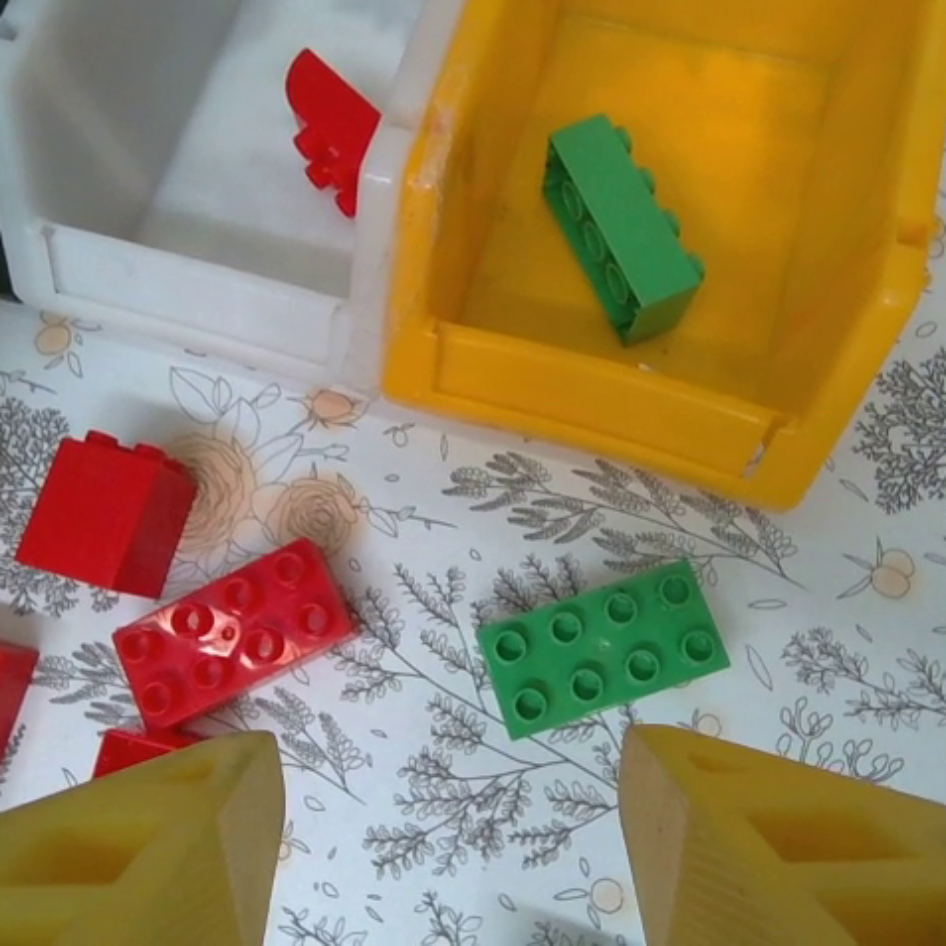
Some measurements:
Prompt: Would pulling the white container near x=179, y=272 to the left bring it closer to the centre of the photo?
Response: no

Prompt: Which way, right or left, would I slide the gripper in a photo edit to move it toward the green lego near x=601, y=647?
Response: right

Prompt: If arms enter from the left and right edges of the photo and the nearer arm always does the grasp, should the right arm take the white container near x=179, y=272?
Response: no

